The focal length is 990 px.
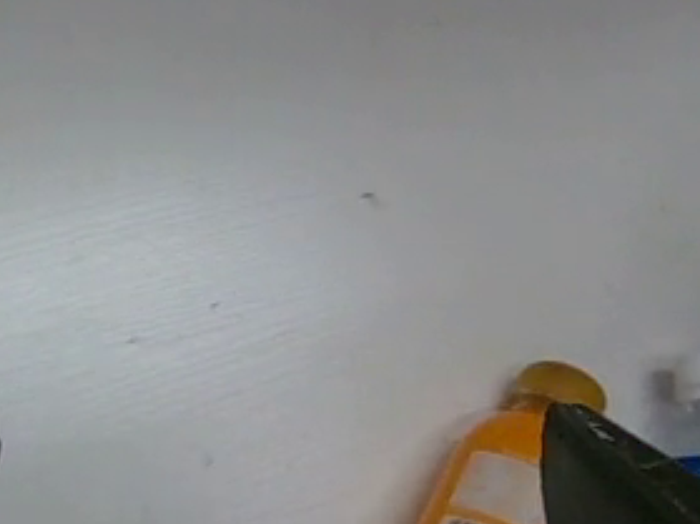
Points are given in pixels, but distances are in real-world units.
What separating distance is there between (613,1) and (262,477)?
30.0cm

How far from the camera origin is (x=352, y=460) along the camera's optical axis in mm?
427

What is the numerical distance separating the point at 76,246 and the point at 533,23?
250 millimetres

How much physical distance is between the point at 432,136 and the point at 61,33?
17.5 centimetres

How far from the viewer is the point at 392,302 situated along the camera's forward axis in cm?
44.7

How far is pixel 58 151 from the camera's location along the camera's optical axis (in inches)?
16.46

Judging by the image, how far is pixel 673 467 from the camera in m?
0.114

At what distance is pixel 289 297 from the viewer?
1.424ft

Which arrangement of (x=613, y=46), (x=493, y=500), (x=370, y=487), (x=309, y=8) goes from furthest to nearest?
(x=613, y=46)
(x=309, y=8)
(x=370, y=487)
(x=493, y=500)

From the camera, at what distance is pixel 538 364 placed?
43.6 centimetres

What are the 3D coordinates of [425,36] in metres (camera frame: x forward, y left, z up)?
(0.480, -0.035, 0.108)

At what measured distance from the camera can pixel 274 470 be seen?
0.417 m

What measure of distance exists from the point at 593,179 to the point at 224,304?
7.64 inches

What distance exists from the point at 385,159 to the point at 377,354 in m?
0.091

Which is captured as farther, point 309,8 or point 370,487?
point 309,8

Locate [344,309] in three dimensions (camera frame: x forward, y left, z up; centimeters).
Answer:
(44.0, 0.3, -2.2)

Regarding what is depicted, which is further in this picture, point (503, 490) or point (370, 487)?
point (370, 487)

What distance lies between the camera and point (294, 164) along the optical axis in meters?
0.448

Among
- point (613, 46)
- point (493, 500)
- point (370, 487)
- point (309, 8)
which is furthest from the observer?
point (613, 46)

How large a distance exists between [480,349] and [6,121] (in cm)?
23.2

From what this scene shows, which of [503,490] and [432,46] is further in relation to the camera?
[432,46]

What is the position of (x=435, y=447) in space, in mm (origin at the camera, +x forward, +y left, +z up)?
(439, -38, -83)

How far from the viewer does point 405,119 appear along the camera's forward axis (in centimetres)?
46.8
